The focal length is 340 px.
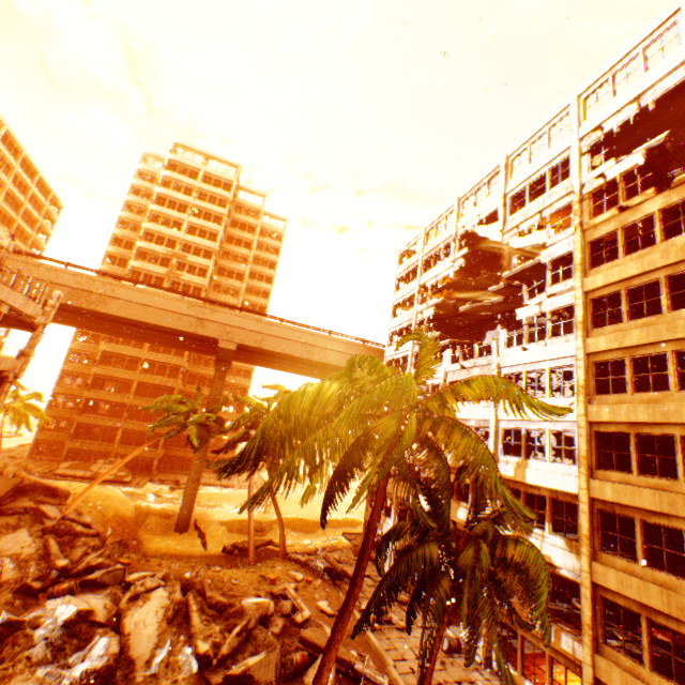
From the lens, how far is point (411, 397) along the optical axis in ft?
24.4

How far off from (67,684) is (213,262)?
1853 inches

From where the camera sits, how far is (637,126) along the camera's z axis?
17625 mm

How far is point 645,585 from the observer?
1153 cm

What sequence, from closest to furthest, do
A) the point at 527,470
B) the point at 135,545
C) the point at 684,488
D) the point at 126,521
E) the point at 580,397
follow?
the point at 684,488, the point at 580,397, the point at 527,470, the point at 135,545, the point at 126,521

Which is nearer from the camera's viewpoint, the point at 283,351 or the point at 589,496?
the point at 589,496

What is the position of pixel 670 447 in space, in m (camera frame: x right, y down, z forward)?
(20.83, 6.69, 21.75)

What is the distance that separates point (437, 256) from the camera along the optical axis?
106 feet

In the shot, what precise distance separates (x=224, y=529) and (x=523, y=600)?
3206cm

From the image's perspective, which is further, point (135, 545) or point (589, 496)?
point (135, 545)

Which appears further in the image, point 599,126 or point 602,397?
point 599,126

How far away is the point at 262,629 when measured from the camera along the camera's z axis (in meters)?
13.9

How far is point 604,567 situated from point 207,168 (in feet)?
203

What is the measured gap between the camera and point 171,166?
53219 mm

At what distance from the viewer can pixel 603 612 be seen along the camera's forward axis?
12656 millimetres

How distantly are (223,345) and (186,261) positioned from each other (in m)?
23.6

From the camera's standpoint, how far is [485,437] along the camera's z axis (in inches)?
1059

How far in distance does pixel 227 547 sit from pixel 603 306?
30579mm

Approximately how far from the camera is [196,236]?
5069 cm

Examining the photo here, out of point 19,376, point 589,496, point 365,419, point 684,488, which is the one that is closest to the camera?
point 365,419

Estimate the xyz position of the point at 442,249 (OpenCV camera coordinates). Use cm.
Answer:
(856, -792, 2930)

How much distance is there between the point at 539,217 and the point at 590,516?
48.0 feet

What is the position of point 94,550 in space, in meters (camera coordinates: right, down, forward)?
(-12.89, 10.83, 17.81)
